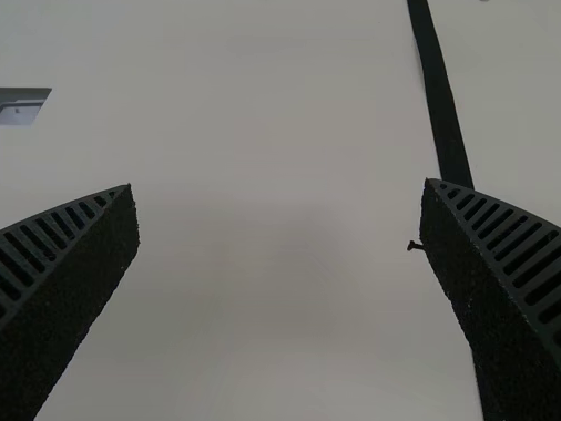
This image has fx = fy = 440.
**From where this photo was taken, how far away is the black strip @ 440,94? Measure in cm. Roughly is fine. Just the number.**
40

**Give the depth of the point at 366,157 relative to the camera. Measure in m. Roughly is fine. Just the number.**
0.36

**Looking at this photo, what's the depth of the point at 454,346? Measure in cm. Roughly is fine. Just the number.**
27

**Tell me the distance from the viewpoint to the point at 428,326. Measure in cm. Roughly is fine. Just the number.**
28

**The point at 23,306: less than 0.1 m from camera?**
Yes.

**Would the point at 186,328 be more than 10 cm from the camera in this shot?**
Yes.

